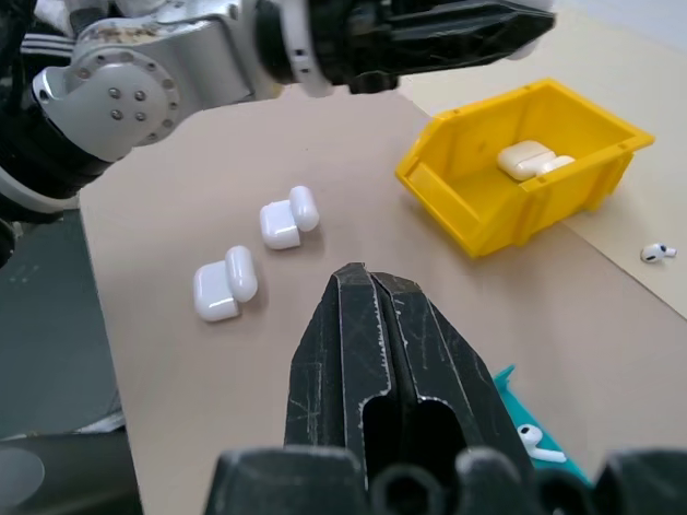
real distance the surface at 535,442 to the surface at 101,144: 29.8 cm
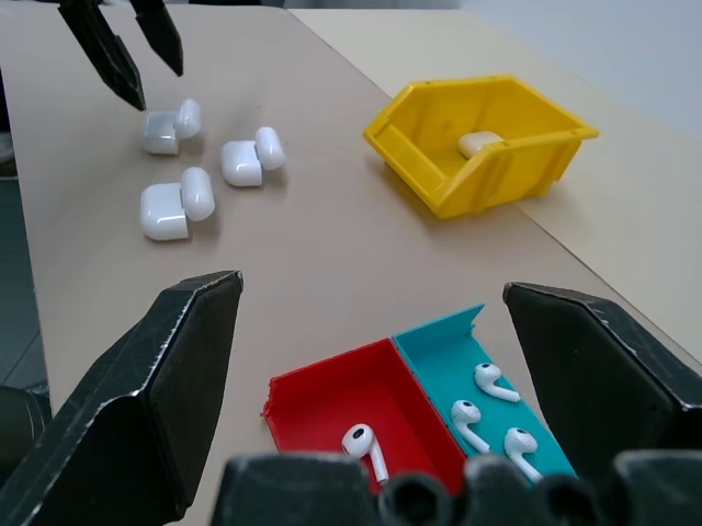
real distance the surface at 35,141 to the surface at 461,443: 39.8 cm
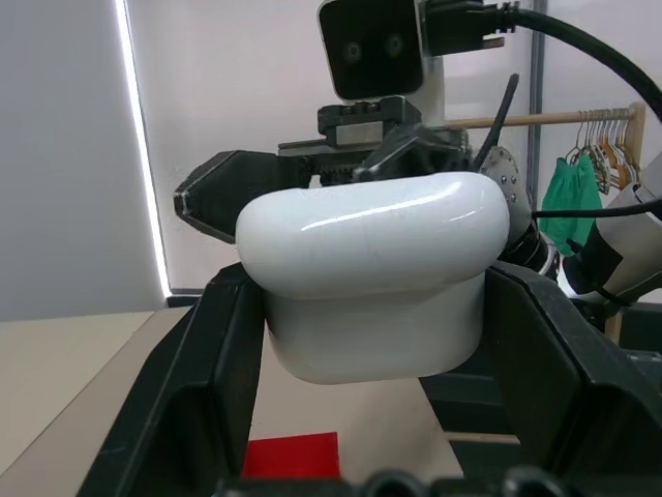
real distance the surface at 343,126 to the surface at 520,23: 7.8 cm
